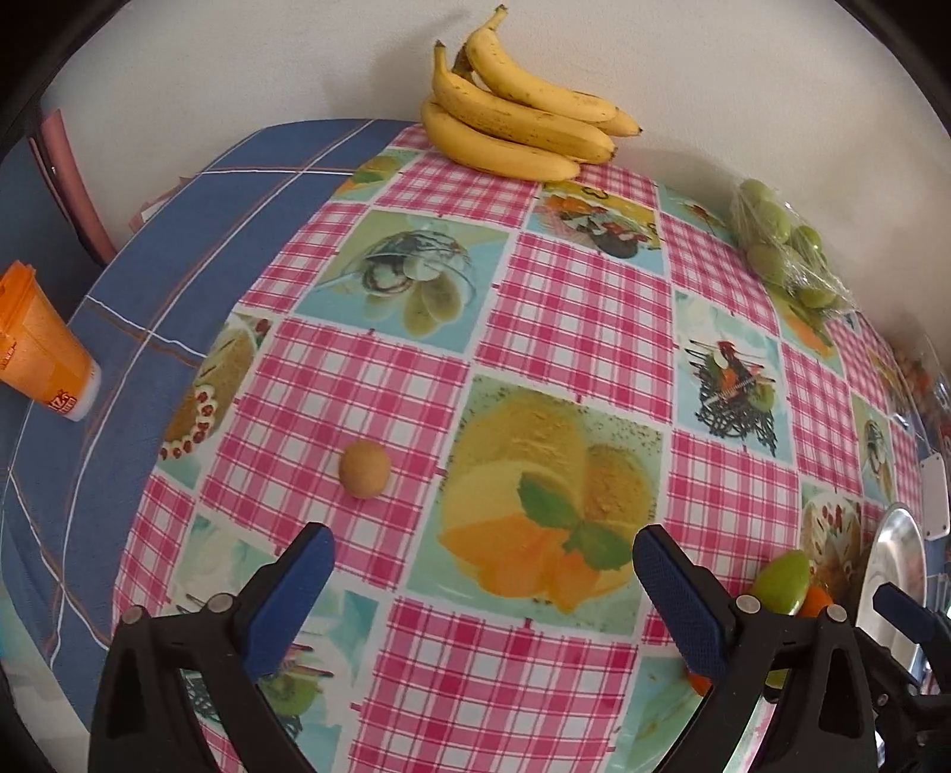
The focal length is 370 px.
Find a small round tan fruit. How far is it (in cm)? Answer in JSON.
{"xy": [364, 468], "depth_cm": 15.3}
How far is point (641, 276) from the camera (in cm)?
24.6
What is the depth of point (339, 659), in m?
0.13
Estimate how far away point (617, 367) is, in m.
0.21
